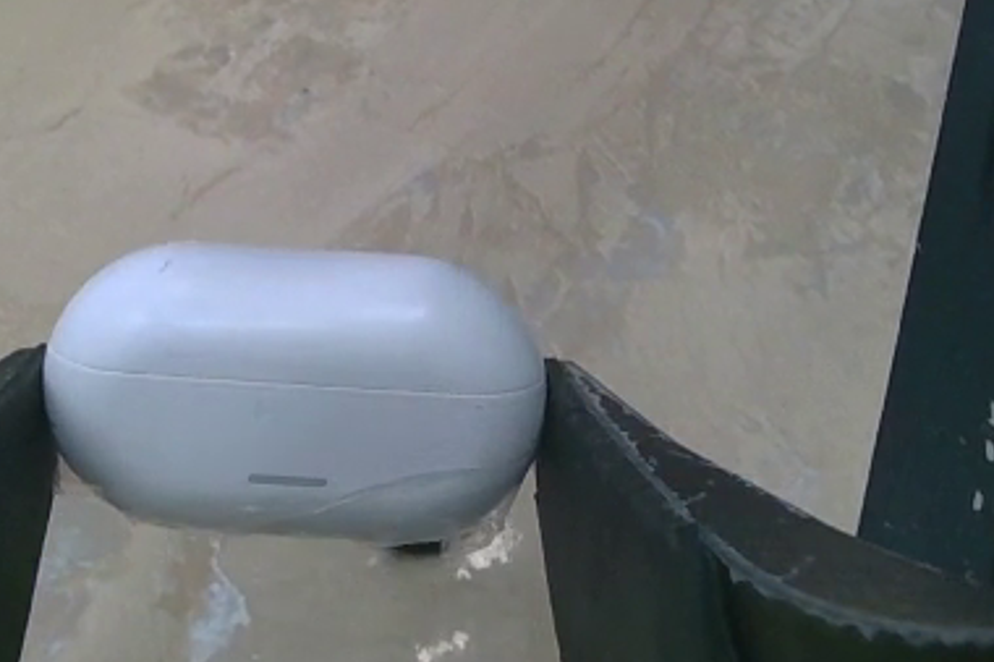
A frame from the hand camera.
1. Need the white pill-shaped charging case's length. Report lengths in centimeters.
6.6 centimetres
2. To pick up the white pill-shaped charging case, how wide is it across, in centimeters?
3.7 centimetres
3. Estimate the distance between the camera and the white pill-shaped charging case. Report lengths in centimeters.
12.7 centimetres
